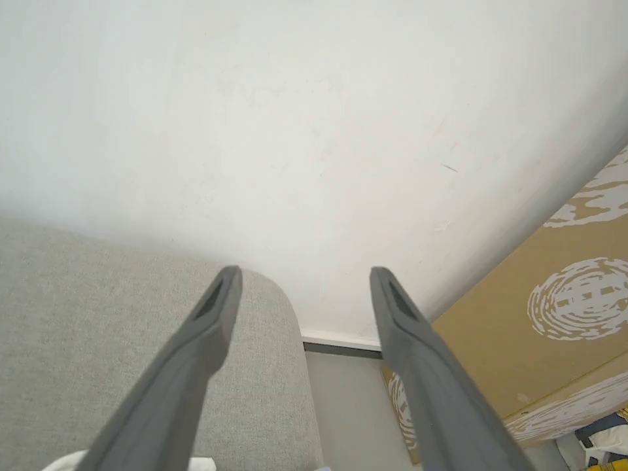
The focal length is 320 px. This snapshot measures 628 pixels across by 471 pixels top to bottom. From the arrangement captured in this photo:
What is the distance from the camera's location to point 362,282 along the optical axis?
28.49 inches

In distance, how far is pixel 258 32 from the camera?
16.21 inches

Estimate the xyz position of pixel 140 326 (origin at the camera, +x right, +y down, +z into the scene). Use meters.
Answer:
(-0.178, 0.094, 0.321)

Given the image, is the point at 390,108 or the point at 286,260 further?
the point at 286,260

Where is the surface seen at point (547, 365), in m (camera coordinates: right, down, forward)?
(0.395, 0.219, 0.526)

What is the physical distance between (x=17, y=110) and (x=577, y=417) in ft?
3.990

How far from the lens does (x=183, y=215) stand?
1.780 feet

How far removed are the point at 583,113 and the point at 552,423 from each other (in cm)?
64.5

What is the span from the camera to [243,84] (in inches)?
17.41

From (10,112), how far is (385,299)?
21.90 inches

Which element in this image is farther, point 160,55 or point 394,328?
point 160,55

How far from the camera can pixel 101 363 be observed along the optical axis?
0.273m

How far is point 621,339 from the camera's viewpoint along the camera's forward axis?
0.440m

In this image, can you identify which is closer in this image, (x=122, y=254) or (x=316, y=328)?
(x=122, y=254)

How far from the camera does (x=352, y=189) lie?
22.42 inches

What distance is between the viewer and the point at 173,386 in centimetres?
6.4

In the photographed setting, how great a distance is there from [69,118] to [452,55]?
528 mm

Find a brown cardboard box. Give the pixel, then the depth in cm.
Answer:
(610, 295), 46.9 cm
